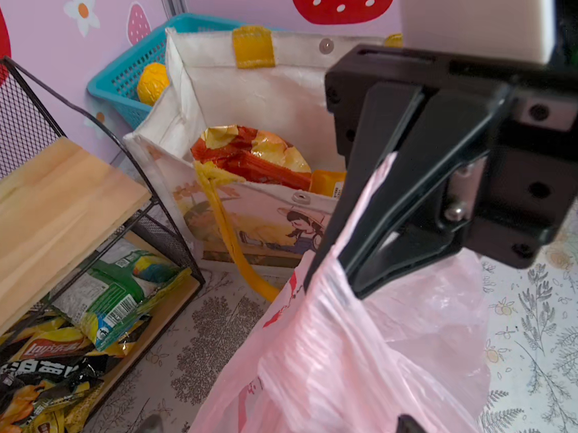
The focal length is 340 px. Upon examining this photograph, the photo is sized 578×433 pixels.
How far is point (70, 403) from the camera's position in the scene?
31.6cm

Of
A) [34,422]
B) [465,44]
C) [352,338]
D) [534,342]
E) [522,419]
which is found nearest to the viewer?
[352,338]

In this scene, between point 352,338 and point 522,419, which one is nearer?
point 352,338

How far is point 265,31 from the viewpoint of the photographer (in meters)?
0.34

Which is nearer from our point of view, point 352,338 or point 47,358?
point 352,338

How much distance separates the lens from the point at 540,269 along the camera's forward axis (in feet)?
1.39

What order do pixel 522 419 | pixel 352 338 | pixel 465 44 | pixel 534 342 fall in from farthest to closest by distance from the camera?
1. pixel 534 342
2. pixel 522 419
3. pixel 465 44
4. pixel 352 338

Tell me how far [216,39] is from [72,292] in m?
0.29

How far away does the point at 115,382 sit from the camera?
1.206 feet

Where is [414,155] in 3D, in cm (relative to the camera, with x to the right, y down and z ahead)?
(4.1, -1.8, 11.4)

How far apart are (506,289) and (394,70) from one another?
1.241ft

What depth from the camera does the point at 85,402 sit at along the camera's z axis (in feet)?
1.05

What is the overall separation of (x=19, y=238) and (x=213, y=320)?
0.21m

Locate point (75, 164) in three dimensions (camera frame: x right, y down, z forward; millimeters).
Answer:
(-218, -49, 346)

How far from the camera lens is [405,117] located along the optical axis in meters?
0.12

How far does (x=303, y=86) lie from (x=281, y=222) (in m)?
0.14

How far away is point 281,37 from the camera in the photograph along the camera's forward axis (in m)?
0.34

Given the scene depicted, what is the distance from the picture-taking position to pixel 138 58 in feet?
2.05

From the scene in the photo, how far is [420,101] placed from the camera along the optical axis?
12.5cm

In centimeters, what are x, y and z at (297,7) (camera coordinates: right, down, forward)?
(1.5, -35.8, 65.0)

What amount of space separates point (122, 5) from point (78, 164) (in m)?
0.40

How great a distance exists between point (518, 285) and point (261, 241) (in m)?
0.32

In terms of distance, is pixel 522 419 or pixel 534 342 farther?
pixel 534 342
